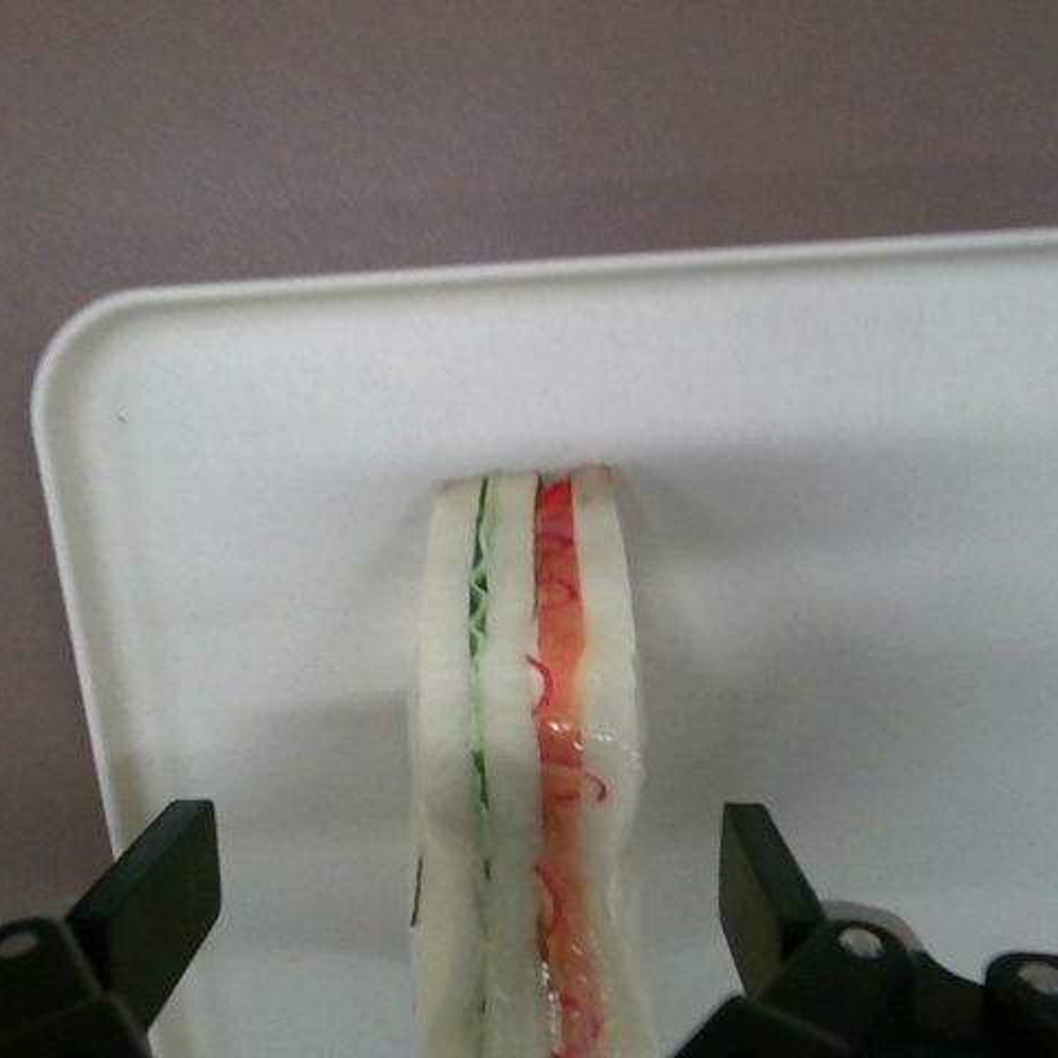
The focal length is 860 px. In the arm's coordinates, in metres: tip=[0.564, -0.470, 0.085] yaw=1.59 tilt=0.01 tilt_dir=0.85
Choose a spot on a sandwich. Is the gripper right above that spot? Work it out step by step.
Sandwich: pixel (530, 752)
Spot straight below the gripper: (478, 796)
Offset right in the picture ≈ 0.010 m
Offset up in the picture ≈ 0.008 m
Picture right, in the arm's axes = (cos(yaw), sin(yaw)) = (cos(1.59), sin(1.59)) = (-0.019, 1.000)
Picture up, in the arm's axes = (-sin(yaw), cos(yaw)) = (-1.000, -0.019)
Move = offset right * picture right + offset up * picture up = 0.010 * (-0.019, 1.000) + 0.008 * (-1.000, -0.019) = (-0.008, 0.010) m
Target = tip + move = (0.564, -0.470) + (-0.008, 0.010) = (0.556, -0.460) m
Distance to move = sqrt((-0.008)^2 + 0.010^2) = 0.013 m
Lined up (within 0.02 m)? 0.013 < 0.02, so yes
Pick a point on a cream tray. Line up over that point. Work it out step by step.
Cream tray: pixel (933, 552)
Spot straight below the gripper: (478, 796)
Offset right in the picture ≈ 0.124 m
Offset up in the picture ≈ 0.034 m
Picture right, in the arm's axes = (cos(yaw), sin(yaw)) = (cos(1.59), sin(1.59)) = (-0.019, 1.000)
Picture up, in the arm's axes = (-sin(yaw), cos(yaw)) = (-1.000, -0.019)
Move = offset right * picture right + offset up * picture up = 0.124 * (-0.019, 1.000) + 0.034 * (-1.000, -0.019) = (-0.036, 0.123) m
Target = tip + move = (0.564, -0.470) + (-0.036, 0.123) = (0.528, -0.347) m
Distance to move = sqrt((-0.036)^2 + 0.123^2) = 0.128 m
Already lined up (within 0.02 m)? 0.128 >= 0.02, so no
